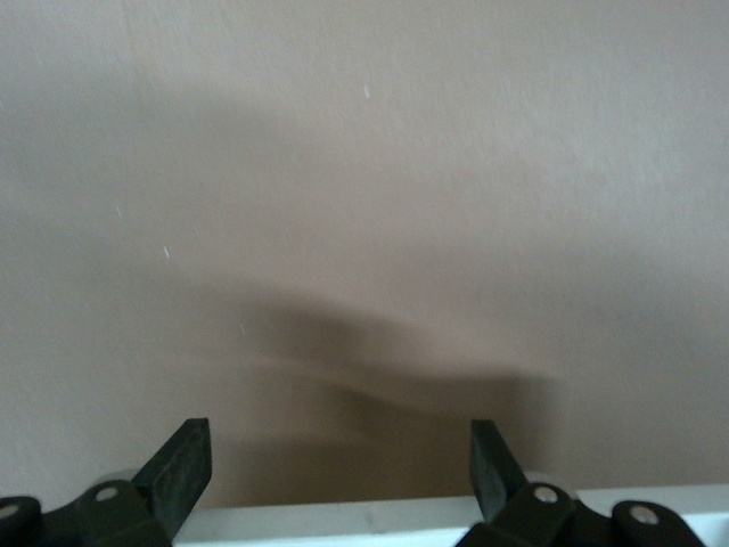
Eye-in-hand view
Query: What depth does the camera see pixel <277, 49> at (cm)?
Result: 16.9
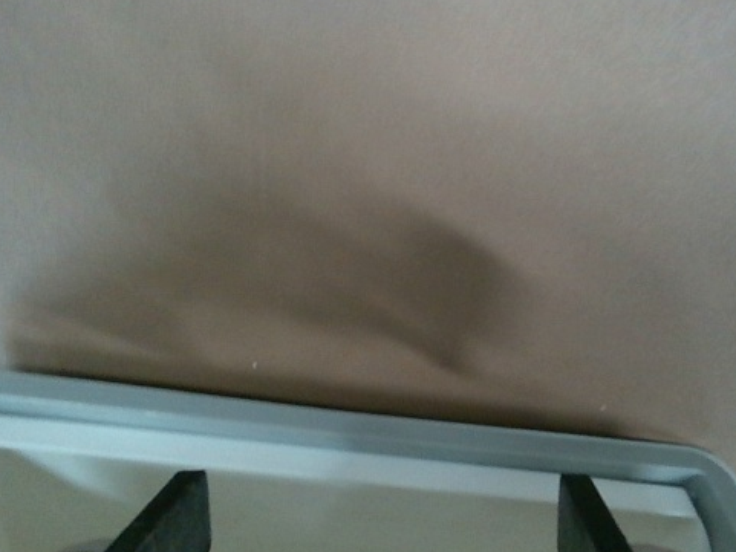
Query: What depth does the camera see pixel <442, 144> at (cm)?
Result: 16.1
